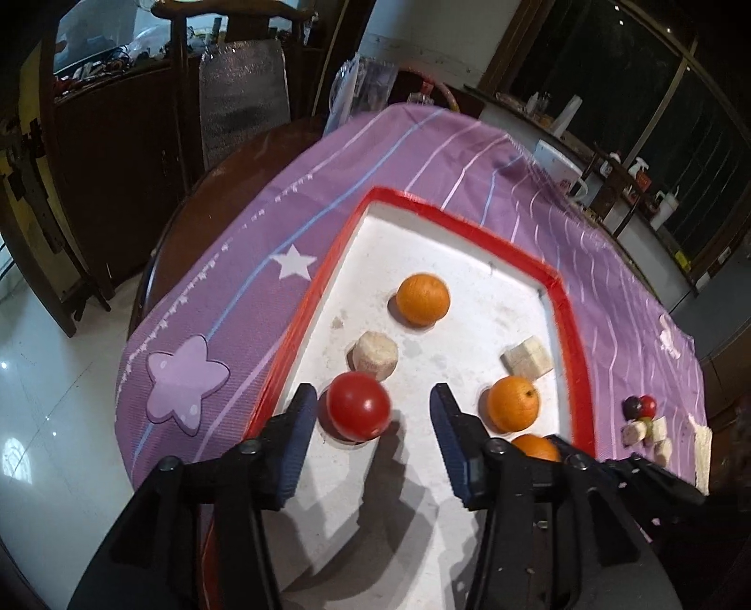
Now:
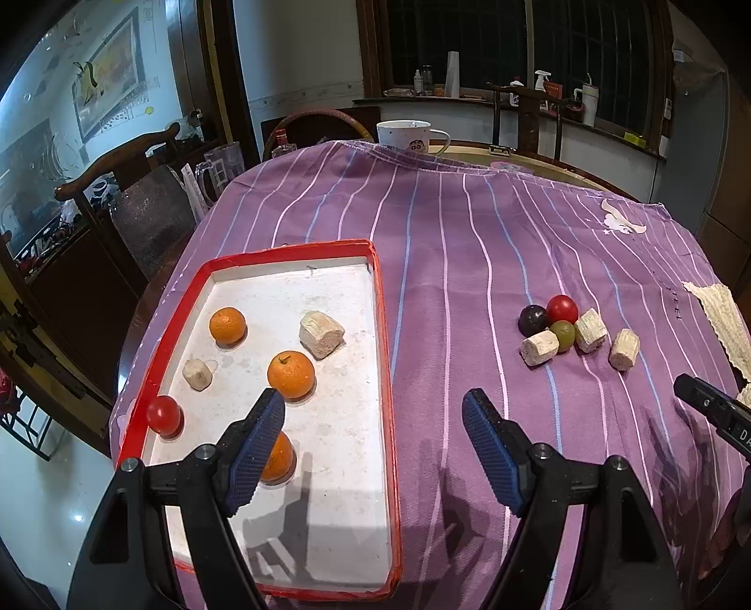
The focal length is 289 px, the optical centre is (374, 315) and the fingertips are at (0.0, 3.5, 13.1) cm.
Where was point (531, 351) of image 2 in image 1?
[633, 435]
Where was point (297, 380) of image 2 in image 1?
[533, 419]
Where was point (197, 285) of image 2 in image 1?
[360, 211]
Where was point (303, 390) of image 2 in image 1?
[527, 427]
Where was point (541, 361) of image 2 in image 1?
[634, 444]
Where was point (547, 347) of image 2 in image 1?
[642, 436]
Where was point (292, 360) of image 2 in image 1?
[537, 395]
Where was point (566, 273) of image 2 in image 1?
[647, 376]
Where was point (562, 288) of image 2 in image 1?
[643, 387]
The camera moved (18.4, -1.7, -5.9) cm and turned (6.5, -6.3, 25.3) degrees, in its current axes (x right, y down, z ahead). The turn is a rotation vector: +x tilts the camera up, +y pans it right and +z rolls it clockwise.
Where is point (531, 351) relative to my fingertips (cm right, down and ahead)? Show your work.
In image 1: (633, 435)
Lens distortion: too large to triangulate
Depth by eye ≈ 20.0 cm
Right of the camera ≈ 12.3 cm
Down from the camera ≈ 2.8 cm
Offset = (right, down, depth) − fingertips = (12.3, 2.8, 20.0) − (0.0, 3.5, 13.1) = (12.3, -0.7, 6.9) cm
Between the fingers? no
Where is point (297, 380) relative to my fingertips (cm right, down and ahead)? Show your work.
In image 1: (533, 419)
Lens distortion: too large to triangulate
Depth by eye ≈ 19.0 cm
Right of the camera ≈ -5.2 cm
Down from the camera ≈ 4.5 cm
Offset = (right, down, depth) − fingertips = (-5.2, 4.5, 19.0) − (0.0, 3.5, 13.1) = (-5.2, 1.0, 5.9) cm
Between the fingers? no
